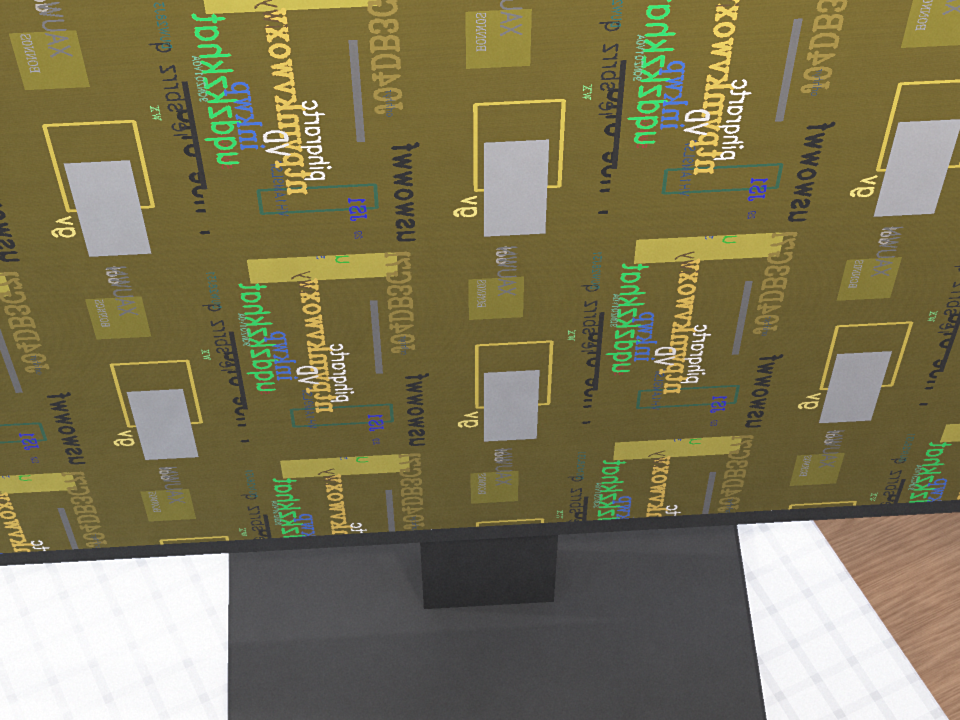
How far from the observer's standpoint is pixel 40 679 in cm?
83.1

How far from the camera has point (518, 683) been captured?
0.819 m

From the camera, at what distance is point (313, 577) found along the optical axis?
2.776 ft

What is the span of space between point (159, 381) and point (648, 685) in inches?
10.49

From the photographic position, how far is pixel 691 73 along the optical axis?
553mm

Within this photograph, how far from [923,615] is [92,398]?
3.259ft

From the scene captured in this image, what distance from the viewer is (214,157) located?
1.870 feet

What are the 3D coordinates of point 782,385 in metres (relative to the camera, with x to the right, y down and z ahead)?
(0.105, 0.009, 0.690)

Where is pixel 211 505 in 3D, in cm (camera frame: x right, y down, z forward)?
(-9.9, 5.4, 73.5)

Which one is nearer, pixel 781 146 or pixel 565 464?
pixel 781 146

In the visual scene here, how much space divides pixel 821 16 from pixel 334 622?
391 millimetres

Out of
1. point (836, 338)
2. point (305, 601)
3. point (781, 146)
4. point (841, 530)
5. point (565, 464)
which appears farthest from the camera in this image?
point (841, 530)

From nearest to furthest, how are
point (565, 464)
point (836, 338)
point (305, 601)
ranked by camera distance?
point (836, 338), point (565, 464), point (305, 601)

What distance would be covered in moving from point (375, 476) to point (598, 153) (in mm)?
192

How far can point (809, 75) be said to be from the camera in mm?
557

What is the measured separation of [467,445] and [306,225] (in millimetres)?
141

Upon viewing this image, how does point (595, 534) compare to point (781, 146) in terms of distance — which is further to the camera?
point (595, 534)

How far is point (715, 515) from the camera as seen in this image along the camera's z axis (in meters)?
0.766

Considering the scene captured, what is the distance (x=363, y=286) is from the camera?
2.056 feet

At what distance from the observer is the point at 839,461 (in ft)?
2.417

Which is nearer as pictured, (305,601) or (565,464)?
(565,464)

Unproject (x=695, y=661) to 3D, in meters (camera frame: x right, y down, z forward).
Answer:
(0.089, 0.125, 0.824)

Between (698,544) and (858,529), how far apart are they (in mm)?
743
